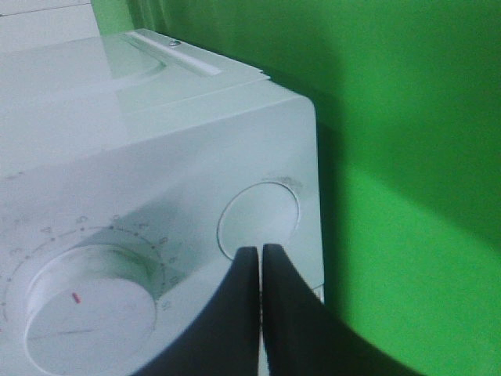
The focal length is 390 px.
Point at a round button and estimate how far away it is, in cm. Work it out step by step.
Location: (259, 211)
Edges: (217, 228), (298, 206)
Size in pixels = √((298 − 217)² + (228 − 206)²) = 84 px
Real size ≈ 3.4 cm
Depth = focal length × real size / size in pixels = 390 × 3.4 / 84 = 15.8 cm
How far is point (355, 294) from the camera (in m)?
0.182
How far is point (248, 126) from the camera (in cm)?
13.4
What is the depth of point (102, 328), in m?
0.119
